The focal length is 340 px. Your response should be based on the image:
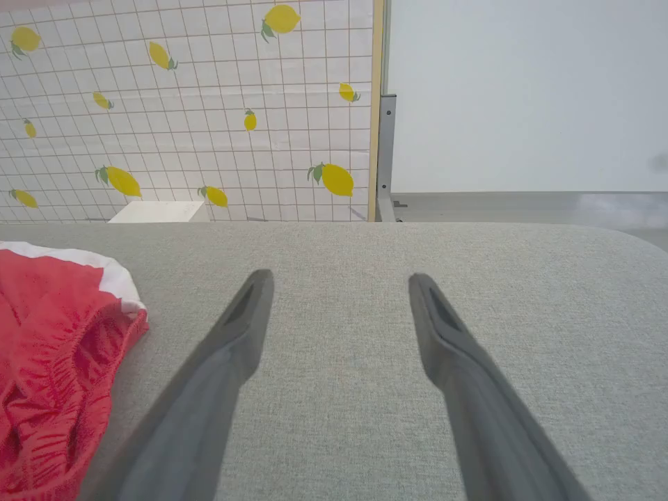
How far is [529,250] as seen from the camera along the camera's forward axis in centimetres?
35.8

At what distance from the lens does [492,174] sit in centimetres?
104.9

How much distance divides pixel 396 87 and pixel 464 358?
97.5cm

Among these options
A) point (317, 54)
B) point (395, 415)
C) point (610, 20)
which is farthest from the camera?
point (610, 20)

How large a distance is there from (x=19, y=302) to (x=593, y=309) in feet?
1.544

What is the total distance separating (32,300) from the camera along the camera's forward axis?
272mm

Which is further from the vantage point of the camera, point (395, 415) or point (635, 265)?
point (635, 265)

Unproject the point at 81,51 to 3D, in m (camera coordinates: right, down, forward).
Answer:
(-0.569, -0.449, 0.746)

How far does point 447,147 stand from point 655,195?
28.36 inches

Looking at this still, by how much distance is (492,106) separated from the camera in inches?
36.92

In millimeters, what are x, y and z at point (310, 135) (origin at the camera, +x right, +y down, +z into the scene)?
(-54, -279, 832)

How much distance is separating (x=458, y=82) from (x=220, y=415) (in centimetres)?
102.9

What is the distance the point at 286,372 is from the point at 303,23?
719mm

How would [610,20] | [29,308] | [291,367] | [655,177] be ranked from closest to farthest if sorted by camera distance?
[291,367]
[29,308]
[610,20]
[655,177]

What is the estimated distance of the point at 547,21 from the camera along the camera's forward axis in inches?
32.06

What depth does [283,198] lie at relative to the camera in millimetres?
936

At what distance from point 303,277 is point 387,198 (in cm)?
79.3

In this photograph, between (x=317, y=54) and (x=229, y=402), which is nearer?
(x=229, y=402)

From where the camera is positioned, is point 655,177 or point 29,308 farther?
point 655,177

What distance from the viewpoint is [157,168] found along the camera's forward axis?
0.908 metres

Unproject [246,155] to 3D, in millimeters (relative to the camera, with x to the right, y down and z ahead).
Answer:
(-220, -241, 871)

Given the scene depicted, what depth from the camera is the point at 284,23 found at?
0.699 meters

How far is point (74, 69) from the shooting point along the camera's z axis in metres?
0.770
